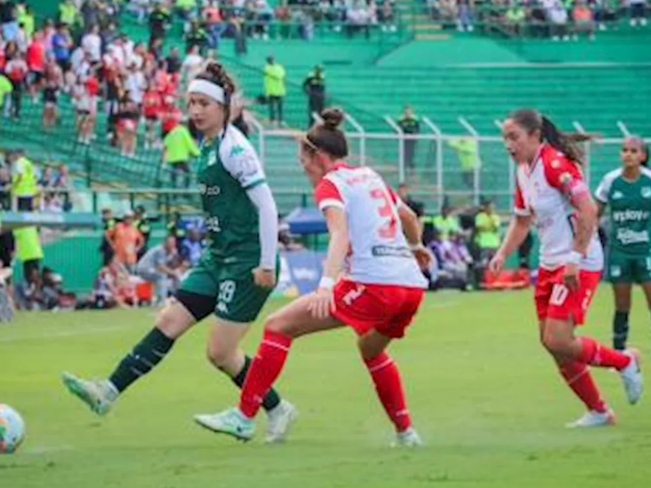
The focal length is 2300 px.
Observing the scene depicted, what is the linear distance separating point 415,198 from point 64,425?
1203 inches

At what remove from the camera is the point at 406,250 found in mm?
14164

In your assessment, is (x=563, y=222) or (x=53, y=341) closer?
(x=563, y=222)

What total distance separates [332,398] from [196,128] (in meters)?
4.32

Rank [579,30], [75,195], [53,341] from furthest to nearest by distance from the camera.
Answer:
[579,30] → [75,195] → [53,341]

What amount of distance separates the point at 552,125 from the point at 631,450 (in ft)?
9.36

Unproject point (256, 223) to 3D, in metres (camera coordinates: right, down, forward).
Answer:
(-0.44, -0.13, 14.71)

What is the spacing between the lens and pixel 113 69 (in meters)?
47.3

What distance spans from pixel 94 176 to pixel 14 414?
104ft

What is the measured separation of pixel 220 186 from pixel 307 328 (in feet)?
3.87

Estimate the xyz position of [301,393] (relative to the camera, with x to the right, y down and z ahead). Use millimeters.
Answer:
(-201, 1264, 19502)

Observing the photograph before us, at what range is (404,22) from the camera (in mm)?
59084

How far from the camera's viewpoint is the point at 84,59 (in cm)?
4768

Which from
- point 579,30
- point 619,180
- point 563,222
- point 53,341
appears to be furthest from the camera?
point 579,30

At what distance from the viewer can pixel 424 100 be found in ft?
184

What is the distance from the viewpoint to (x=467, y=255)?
150 feet

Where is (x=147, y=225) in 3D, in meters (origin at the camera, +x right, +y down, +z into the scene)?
(-3.21, -0.34, 41.66)

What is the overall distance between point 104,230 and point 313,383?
1969 cm

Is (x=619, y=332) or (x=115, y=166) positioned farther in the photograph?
(x=115, y=166)

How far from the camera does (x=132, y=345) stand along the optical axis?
89.1 ft

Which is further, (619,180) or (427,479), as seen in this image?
(619,180)

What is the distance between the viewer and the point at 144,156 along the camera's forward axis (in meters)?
46.6

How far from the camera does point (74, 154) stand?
151 feet
